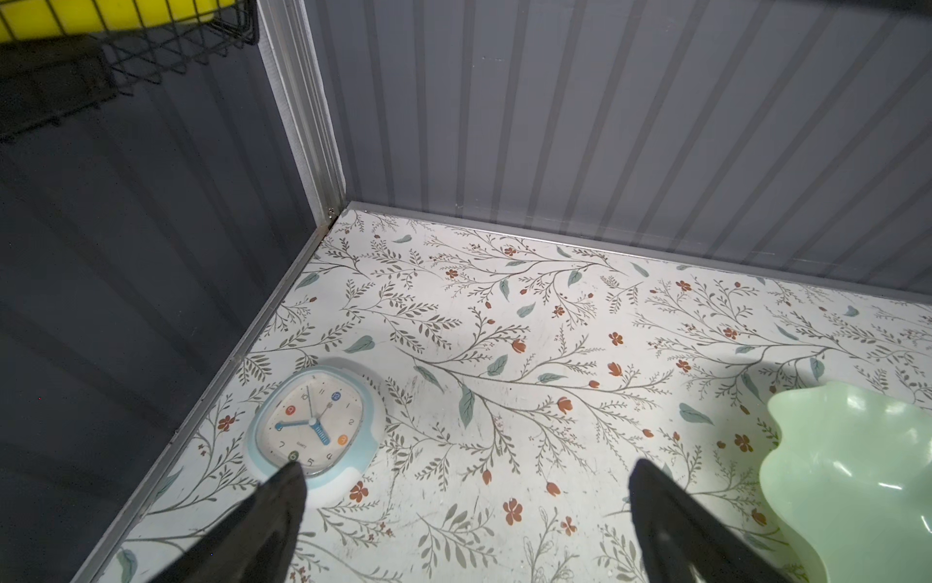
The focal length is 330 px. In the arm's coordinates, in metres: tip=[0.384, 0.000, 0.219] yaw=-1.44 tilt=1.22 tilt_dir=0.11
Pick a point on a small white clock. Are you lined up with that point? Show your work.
Small white clock: pixel (318, 421)
Spot straight below the gripper: (450, 568)
Gap right in the picture ≈ -0.112 m
Gap up in the picture ≈ 0.087 m
Picture right, in the arm's axes = (cos(yaw), sin(yaw)) = (cos(-1.44), sin(-1.44)) = (0.130, -0.991)
Picture up, in the arm's axes = (-sin(yaw), cos(yaw)) = (0.991, 0.130)
Move = gap right × picture right + gap up × picture up = -0.112 × (0.130, -0.991) + 0.087 × (0.991, 0.130) = (0.072, 0.122) m
Target = tip + move = (0.384, 0.000) + (0.072, 0.122) = (0.456, 0.122) m
Length of the move = √(0.072² + 0.122²) = 0.142 m
Lined up (within 0.02 m)? 0.142 ≥ 0.02, so no
